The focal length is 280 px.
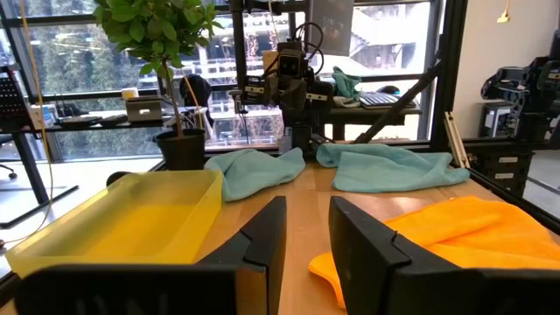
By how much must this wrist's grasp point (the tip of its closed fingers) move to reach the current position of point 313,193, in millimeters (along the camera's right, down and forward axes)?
(52, 47, 461)

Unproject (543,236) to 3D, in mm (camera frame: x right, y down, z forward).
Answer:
(365, 106, 392)

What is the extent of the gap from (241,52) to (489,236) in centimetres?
112.3

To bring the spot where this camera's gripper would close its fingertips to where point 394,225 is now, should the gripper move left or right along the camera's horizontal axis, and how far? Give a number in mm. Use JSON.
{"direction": "right", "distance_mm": 156}

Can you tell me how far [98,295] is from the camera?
35 mm

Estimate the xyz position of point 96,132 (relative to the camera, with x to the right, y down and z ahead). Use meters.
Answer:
(-2.366, -0.358, 3.578)

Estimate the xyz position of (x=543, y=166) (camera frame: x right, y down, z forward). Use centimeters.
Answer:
(253.2, 5.8, 271.8)

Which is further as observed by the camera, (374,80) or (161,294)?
(374,80)

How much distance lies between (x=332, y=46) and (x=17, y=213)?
3104mm

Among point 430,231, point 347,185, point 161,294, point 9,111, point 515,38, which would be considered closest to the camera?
point 161,294

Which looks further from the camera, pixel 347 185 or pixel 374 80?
pixel 374 80

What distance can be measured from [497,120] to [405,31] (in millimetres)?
1482

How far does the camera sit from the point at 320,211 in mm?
504

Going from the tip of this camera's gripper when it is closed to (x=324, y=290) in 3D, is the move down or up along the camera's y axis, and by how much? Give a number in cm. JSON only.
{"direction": "down", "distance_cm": 13.3}

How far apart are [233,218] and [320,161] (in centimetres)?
29.2

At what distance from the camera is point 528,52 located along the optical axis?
2948 millimetres

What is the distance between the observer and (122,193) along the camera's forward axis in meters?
0.51

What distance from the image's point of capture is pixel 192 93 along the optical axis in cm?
285.6

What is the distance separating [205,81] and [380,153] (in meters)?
2.89

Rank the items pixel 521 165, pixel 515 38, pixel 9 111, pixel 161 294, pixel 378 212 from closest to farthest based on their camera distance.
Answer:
pixel 161 294 < pixel 378 212 < pixel 521 165 < pixel 9 111 < pixel 515 38

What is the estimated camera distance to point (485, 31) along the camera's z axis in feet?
9.56

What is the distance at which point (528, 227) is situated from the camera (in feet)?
1.36

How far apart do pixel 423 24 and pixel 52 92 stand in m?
4.45

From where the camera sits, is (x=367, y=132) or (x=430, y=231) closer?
(x=430, y=231)

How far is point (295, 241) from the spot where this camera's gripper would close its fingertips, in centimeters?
33.0

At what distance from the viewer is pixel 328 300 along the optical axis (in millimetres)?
316

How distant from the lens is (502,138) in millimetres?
760
